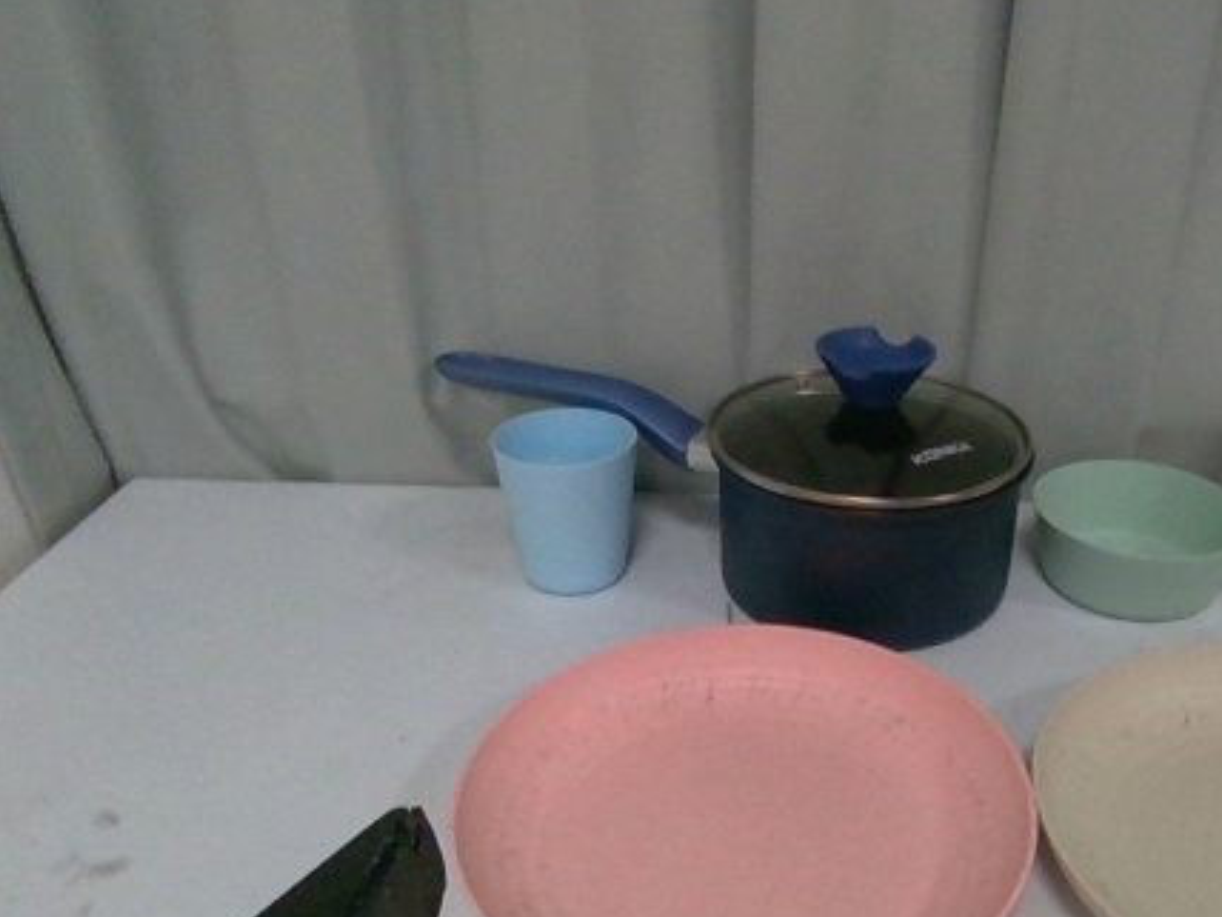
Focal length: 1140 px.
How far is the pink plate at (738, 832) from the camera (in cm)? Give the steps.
Real size ≈ 21.7 cm
Opposite edges: (455, 834), (1034, 834)
Size in pixels = 1034 - 455 = 579 px
Depth = focal length * real size / size in pixels = 1140 * 21.7 / 579 = 42.7 cm
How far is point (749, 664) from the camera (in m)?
0.54
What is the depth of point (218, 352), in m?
0.67
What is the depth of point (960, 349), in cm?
65.7
